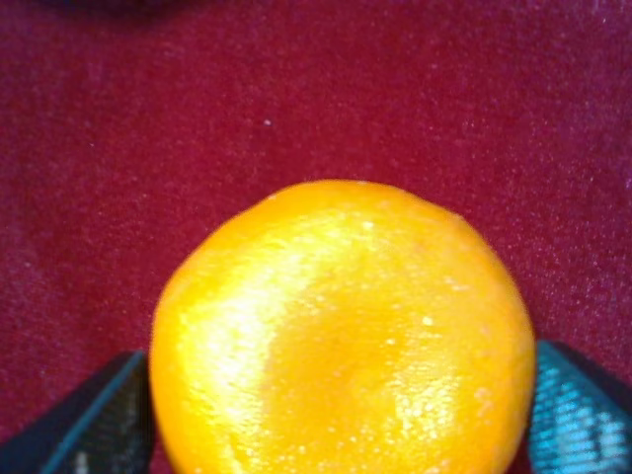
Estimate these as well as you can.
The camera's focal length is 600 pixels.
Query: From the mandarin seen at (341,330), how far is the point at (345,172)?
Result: Approximately 6.9 centimeters.
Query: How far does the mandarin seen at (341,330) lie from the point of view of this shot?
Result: About 9.8 centimeters.
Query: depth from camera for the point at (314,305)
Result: Approximately 9.8 centimeters.
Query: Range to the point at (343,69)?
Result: Estimated at 16.2 centimeters.
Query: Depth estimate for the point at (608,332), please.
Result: 15.6 centimeters or so.
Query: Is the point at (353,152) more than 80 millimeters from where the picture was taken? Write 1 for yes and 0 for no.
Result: 1
